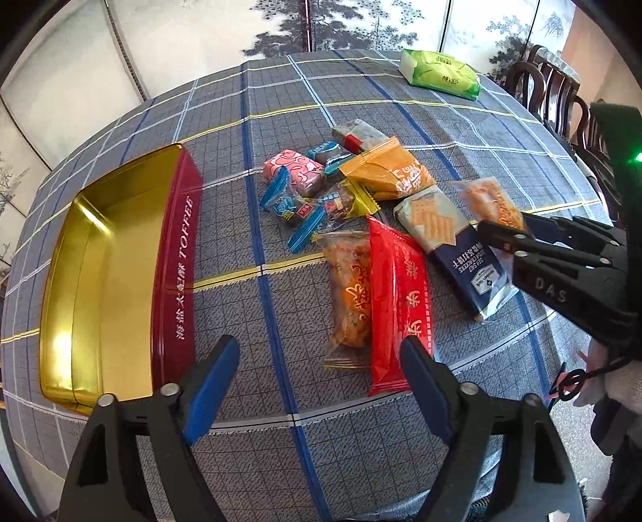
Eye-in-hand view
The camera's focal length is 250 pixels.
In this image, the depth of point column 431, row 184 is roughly 19.1 centimeters.
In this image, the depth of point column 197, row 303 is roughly 17.4 centimeters.
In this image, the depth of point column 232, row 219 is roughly 20.3 centimeters.
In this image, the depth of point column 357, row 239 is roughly 17.5 centimeters.
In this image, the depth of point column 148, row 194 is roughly 22.2 centimeters.
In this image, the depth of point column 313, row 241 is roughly 18.5 centimeters.
